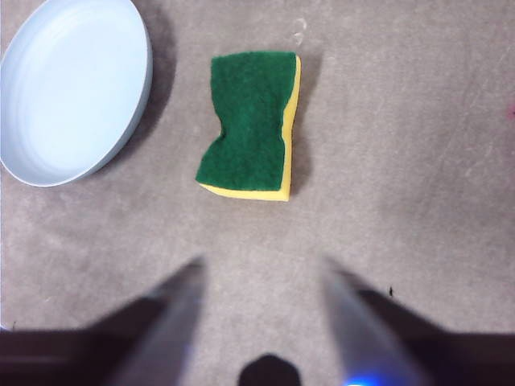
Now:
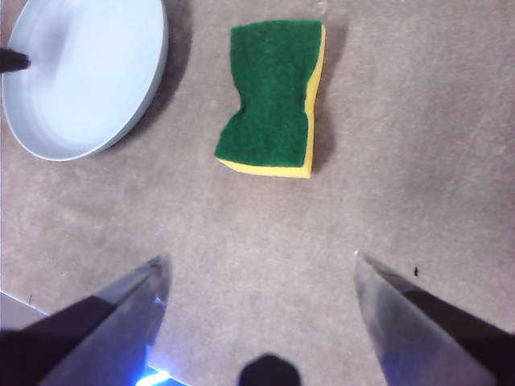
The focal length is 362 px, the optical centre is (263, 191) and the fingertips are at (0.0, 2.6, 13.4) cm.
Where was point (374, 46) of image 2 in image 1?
[347, 74]
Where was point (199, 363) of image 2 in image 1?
out of view
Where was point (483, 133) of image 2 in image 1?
[450, 156]
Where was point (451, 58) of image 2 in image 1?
[418, 86]
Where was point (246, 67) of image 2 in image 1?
[226, 96]
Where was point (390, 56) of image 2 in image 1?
[362, 84]
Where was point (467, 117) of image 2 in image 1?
[435, 142]
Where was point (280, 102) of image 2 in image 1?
[258, 129]
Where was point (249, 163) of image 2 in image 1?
[228, 187]
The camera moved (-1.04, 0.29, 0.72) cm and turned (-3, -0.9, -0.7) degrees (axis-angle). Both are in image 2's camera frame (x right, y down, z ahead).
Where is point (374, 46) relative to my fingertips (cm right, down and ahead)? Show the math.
Same point in image 1: (347, 74)
Lens distortion: small
With the camera's turn undone = (347, 74) rotated by (3, 0.9, 0.7) degrees = (356, 53)
Shift in x = 356 - 374 = -18 px
Pixels from centre = 356 - 263 = 93 px
Depth = (focal length · move right - pixels from centre · move ahead) / shift = (362 · (-1.04) - 93 · 0.72) / (-18) = (-376.48 - 66.96) / (-18) = -443.44 / (-18) = 24.6 cm
Right of the camera = (x - centre x) · depth / focal length = (374 - 263) · 24.6 / 362 = 7.5 cm
Down from the camera = (y - centre y) · depth / focal length = (46 - 191) · 24.6 / 362 = -9.9 cm
Offset = (right, down, depth) - fingertips = (7.5, -9.9, 24.6) - (0.0, 2.6, 13.4) = (7.5, -12.5, 11.2) cm
If I closed now, would that point be between the fingertips? no
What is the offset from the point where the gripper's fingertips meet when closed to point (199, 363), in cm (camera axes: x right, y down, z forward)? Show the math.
Same point in image 1: out of view, so can't triangulate
Depth ≈ 27.7 cm
Right of the camera ≈ -4.9 cm
Down from the camera ≈ 13.0 cm
Offset = (right, down, depth) - fingertips = (-4.9, 13.0, 27.7) - (0.0, 2.6, 13.4) = (-4.9, 10.4, 14.3) cm
If I closed now, would that point be between the fingertips? no
